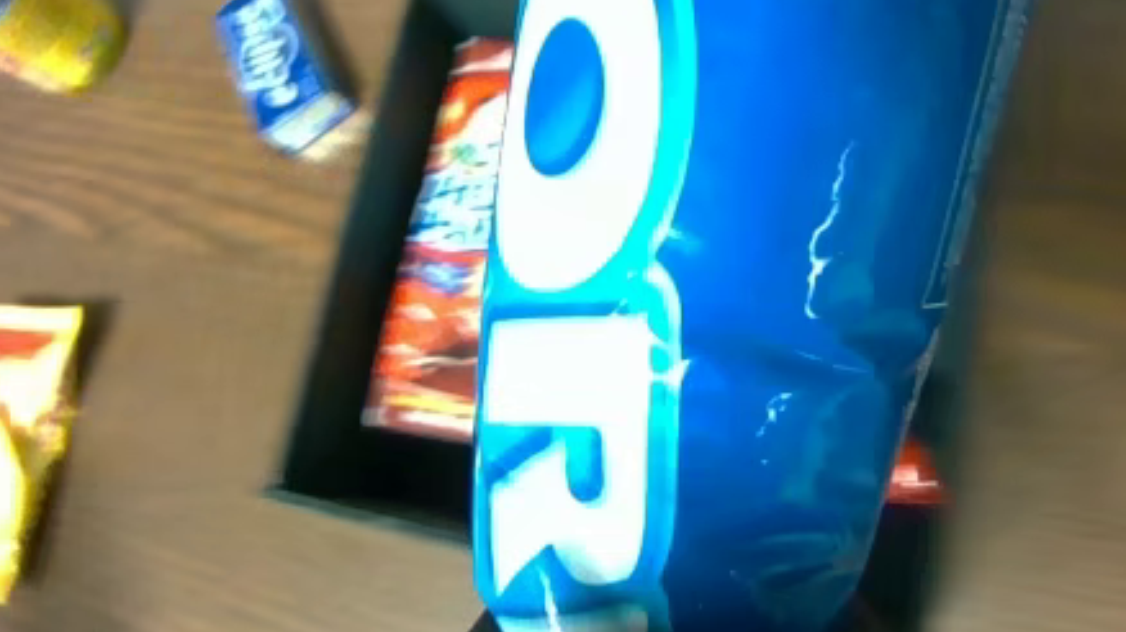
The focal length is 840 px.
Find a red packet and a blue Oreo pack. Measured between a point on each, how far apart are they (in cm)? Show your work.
Red packet: at (420, 402), depth ≈ 27.1 cm
Blue Oreo pack: at (289, 83), depth ≈ 36.1 cm
Offset across the image ≈ 15.3 cm
Depth offset = 36.1 - 27.1 = 9.0 cm
Straight-line distance = √(offset across the image² + depth offset²) = √(15.3² + 9.0²) = 17.8 cm
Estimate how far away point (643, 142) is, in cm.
6.2
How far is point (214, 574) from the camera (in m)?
0.341
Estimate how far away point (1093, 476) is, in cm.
25.9
